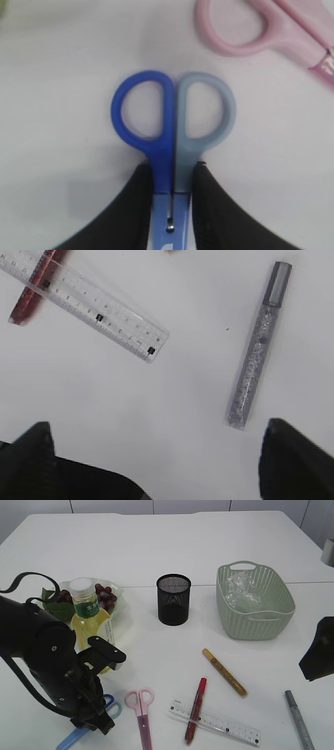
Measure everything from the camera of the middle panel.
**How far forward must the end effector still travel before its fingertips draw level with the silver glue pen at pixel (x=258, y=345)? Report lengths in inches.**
Close to 6.4in.

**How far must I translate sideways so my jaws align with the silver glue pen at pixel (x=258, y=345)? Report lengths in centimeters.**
Roughly 7.9cm to the right.

